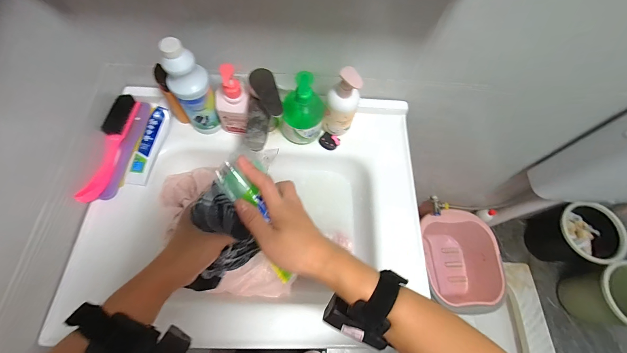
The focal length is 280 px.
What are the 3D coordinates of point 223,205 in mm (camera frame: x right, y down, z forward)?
(-92, 29, 284)

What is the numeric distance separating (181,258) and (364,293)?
18.3 cm

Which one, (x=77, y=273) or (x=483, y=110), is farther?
(x=483, y=110)

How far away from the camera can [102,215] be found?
49.3 centimetres

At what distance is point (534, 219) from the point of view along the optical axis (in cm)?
152.8

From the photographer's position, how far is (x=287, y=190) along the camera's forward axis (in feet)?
1.09

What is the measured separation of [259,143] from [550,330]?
1.60 meters

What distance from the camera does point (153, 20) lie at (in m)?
0.56

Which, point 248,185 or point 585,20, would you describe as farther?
point 585,20

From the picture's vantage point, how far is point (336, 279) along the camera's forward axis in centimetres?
26.2

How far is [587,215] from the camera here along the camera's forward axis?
1282 millimetres

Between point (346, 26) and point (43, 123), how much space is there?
1.869 ft

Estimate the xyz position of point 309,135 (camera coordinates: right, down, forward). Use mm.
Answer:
(-8, -80, 545)

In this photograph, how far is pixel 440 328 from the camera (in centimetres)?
23.9

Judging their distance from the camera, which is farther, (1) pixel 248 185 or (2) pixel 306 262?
(1) pixel 248 185

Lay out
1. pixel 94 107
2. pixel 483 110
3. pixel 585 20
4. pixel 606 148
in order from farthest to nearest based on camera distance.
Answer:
pixel 483 110 → pixel 585 20 → pixel 606 148 → pixel 94 107

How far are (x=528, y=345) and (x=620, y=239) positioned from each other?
60.2 centimetres

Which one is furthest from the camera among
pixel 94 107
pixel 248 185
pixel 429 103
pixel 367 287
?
pixel 429 103

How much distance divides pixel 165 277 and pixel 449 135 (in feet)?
4.19

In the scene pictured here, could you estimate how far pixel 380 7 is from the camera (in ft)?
1.89

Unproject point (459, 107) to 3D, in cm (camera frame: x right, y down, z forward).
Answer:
(63.9, -30.1, 120.9)

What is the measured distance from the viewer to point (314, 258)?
0.27 m

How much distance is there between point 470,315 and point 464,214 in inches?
17.22
